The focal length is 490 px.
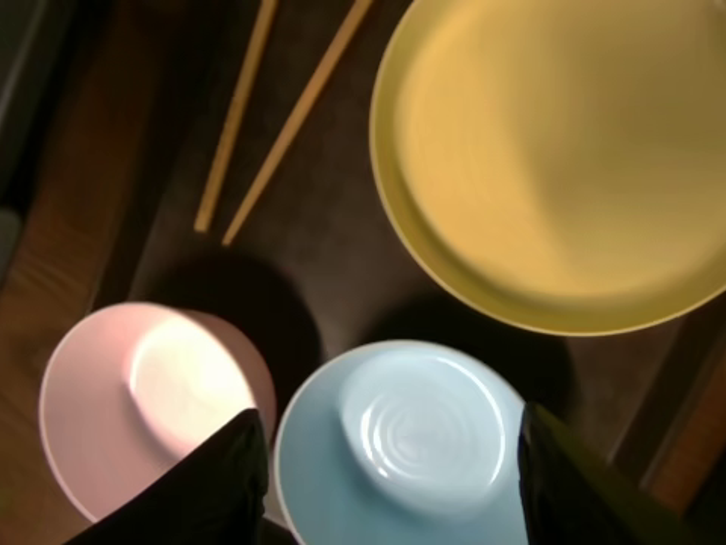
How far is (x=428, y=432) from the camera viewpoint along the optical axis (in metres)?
0.250

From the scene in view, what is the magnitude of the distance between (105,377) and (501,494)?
0.215m

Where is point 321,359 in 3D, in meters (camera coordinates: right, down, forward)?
(-0.022, 0.047, 0.265)

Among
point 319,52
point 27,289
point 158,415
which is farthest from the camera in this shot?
point 27,289

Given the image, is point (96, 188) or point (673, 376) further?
point (96, 188)

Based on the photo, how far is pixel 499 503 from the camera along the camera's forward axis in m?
0.236

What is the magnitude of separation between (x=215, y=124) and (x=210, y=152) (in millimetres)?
15

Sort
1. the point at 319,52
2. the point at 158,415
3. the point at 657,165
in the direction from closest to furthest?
the point at 657,165, the point at 319,52, the point at 158,415

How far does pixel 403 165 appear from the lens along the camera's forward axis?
24.2 centimetres

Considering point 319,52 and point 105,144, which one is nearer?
point 319,52

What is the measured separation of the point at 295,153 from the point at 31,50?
146mm

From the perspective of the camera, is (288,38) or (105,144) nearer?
(288,38)

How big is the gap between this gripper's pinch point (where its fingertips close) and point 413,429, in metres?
0.166

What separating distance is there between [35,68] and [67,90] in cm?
2.3

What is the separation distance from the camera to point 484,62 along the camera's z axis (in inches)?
9.16

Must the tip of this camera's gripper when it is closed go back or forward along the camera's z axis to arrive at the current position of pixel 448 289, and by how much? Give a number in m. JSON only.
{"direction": "forward", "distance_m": 0.131}

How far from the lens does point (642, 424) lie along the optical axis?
22.9 cm

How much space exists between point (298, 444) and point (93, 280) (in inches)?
6.36

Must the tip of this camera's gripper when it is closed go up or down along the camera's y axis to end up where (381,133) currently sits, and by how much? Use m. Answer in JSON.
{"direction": "up", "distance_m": 0.100}

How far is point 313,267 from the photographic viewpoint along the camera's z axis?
262 millimetres

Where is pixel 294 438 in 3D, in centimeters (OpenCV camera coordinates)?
(-3.2, 7.8, 23.2)

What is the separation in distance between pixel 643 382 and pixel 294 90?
0.227 m

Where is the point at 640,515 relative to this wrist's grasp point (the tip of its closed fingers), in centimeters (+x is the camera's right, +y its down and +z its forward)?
(3.0, -0.5, -3.7)

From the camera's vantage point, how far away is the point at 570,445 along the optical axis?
0.242 ft

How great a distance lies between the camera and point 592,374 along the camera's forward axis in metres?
0.233

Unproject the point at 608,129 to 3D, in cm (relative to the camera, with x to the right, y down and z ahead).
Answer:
(11.5, -6.7, 22.3)

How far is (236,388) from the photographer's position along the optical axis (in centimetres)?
26.9
